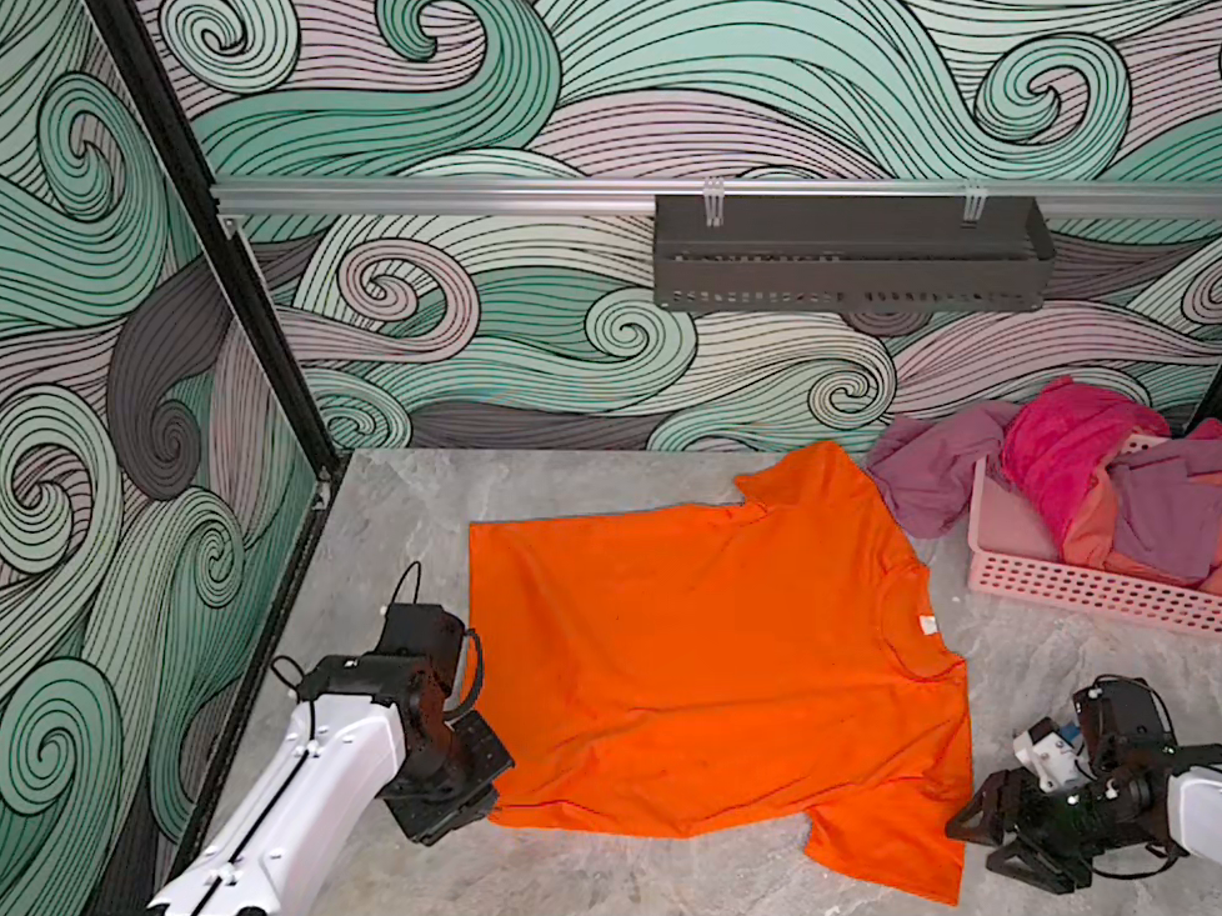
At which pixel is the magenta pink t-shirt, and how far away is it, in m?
(1061, 441), 1.089 m
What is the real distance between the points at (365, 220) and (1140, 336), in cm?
93.3
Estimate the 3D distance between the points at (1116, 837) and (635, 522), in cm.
65.9
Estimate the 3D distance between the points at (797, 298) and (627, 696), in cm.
49.8
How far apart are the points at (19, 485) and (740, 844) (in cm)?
70.1
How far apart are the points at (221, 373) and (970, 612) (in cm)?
91.2
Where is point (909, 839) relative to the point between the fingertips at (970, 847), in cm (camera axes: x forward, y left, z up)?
2.8, 5.3, -0.1
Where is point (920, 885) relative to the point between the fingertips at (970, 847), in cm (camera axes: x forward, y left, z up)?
0.2, 4.7, -3.7
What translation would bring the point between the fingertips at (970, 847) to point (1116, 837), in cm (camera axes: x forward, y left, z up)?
-13.5, -8.1, 5.5
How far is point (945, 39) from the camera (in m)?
0.865
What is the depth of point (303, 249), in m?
1.040
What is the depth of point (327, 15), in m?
0.841
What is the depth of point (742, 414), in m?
1.220
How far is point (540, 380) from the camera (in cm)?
119.4
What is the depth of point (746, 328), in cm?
112.4
